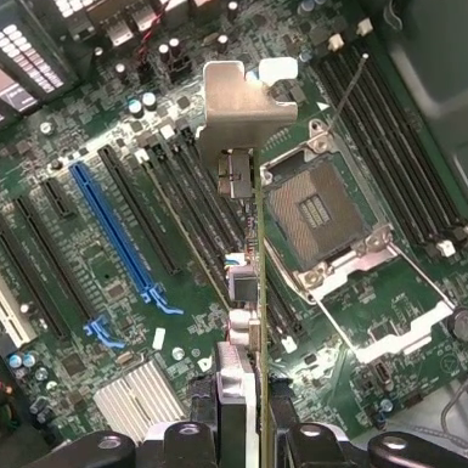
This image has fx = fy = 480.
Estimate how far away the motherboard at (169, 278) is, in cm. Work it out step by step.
True span ≈ 30.4 cm
Opposite edges: (12, 369), (427, 129)
Span in the image = √((427 − 12)² + (369 − 129)²) = 479 px
Distance from the camera = focal length × true span / span in the image = 480 × 30.4 / 479 = 30.5 cm
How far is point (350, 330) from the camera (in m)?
0.31
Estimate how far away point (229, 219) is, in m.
0.30
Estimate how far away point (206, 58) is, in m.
0.30
